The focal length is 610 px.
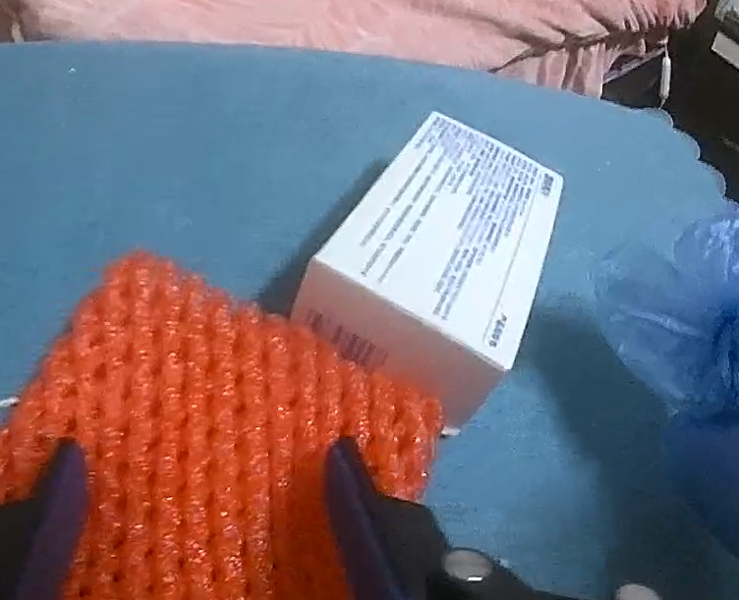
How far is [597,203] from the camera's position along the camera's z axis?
276 millimetres

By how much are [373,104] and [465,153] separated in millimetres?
95

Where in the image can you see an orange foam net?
[186,463]

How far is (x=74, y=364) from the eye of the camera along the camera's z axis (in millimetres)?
132

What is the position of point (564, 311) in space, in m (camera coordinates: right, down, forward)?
(0.072, 0.004, 0.212)

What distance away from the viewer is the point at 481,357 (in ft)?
0.469

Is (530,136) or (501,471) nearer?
(501,471)

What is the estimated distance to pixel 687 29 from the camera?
1.487 metres

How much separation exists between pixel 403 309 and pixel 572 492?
7.5 centimetres

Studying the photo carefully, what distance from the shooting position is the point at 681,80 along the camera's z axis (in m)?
1.564

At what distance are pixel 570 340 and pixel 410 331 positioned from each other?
0.083 m

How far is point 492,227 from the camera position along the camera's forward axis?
0.576 feet

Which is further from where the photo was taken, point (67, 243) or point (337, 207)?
point (337, 207)

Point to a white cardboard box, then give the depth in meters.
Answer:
[440,257], 0.159 meters

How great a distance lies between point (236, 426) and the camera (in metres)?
0.131

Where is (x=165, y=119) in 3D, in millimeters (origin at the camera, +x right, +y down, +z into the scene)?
(-81, -75, 228)

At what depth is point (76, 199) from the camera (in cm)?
18.3

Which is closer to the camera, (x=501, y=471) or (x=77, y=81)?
(x=501, y=471)

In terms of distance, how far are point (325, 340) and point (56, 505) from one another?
8.6 centimetres
